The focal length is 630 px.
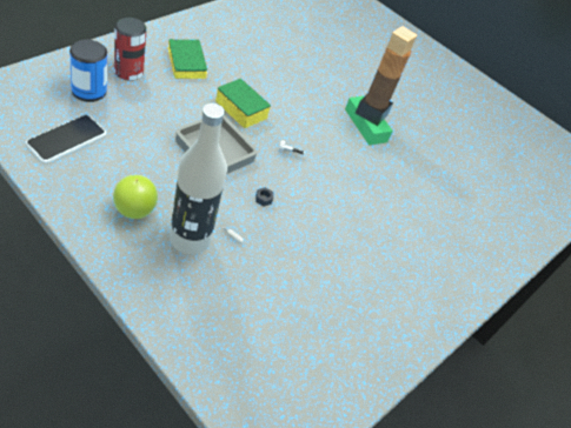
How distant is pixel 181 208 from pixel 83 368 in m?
0.934

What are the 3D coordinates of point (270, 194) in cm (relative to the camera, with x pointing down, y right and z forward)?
(-3.8, -3.1, 120.6)

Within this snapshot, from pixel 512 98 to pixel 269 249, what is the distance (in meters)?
0.851

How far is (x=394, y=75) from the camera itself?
1293 mm

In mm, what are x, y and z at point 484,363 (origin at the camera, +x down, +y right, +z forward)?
(474, 625, 2057)

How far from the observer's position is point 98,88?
1.258 meters

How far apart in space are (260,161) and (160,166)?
0.206 m

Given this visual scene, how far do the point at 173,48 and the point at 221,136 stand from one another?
0.277 metres

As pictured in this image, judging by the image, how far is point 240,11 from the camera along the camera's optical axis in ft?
5.319

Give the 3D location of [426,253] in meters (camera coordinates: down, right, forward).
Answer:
(0.074, 0.266, 1.220)

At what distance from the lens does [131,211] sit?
1069 millimetres

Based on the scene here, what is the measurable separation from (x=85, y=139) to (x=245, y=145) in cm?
32.0

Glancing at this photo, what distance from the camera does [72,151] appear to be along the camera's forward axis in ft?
3.867

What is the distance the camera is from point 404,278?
1.169 meters

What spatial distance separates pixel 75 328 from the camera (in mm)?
1799

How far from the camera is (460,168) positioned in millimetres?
1403

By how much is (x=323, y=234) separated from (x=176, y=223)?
0.293m

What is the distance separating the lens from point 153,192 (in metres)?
1.085
